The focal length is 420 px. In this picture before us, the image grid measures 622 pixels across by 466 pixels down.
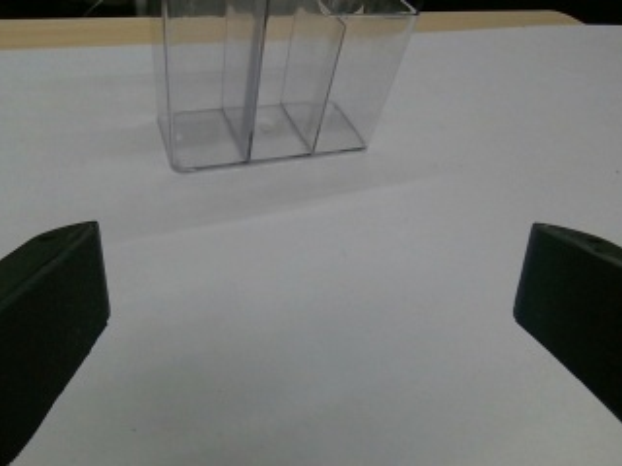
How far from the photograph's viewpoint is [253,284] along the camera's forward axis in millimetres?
195

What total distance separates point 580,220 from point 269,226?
196 millimetres

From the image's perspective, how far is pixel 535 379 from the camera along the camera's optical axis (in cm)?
19.2

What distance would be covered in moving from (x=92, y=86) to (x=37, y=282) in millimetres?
253

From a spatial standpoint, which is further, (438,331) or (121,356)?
(438,331)

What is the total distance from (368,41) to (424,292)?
133mm

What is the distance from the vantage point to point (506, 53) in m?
0.430

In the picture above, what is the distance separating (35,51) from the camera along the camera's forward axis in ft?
0.939

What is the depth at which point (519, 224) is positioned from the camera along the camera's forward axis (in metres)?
0.259

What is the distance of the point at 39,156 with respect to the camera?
22.0 cm

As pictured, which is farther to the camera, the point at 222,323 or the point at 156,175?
the point at 156,175

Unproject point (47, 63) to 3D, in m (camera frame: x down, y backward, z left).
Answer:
(-0.118, -0.279, 0.183)

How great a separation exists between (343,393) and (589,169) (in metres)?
0.262

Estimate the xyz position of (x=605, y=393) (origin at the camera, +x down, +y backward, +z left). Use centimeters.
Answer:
(3.0, -8.1, -5.4)

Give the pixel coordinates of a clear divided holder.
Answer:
(261, 88)

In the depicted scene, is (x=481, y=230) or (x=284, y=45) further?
(x=481, y=230)

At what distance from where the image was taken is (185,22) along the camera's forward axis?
190 millimetres

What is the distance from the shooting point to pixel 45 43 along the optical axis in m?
0.332
